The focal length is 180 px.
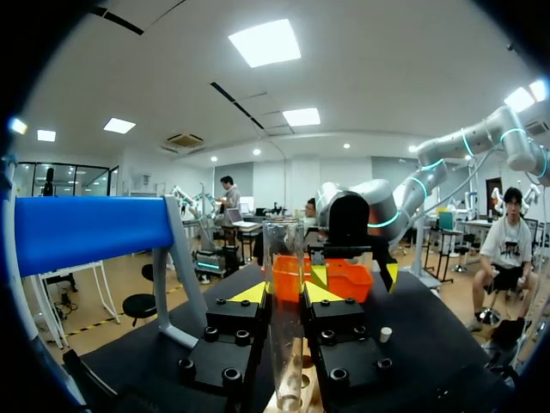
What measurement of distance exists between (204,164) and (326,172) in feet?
12.933

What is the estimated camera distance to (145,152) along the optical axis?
3502 millimetres

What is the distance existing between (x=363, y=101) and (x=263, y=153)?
316.0 centimetres

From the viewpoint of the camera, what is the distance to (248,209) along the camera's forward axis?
5748 millimetres

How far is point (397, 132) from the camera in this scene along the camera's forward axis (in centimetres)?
315.4

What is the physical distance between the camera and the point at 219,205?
10.595 ft

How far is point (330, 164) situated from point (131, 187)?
17.798ft

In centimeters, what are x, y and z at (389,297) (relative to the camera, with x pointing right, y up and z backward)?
(29.9, -23.2, -41.9)

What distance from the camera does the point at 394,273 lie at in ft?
0.659

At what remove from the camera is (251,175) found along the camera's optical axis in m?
5.748

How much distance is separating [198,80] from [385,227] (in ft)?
8.166

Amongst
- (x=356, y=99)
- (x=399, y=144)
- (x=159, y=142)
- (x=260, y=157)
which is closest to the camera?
(x=356, y=99)

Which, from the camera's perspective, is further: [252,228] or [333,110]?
[333,110]

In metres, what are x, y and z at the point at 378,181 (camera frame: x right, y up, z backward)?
(0.241, 0.086, -0.418)

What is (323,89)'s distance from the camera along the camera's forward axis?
2.060 meters

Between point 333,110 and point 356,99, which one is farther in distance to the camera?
point 333,110

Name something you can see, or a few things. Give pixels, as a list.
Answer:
- clear glass test tube (285, 259)

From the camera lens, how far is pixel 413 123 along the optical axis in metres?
2.581
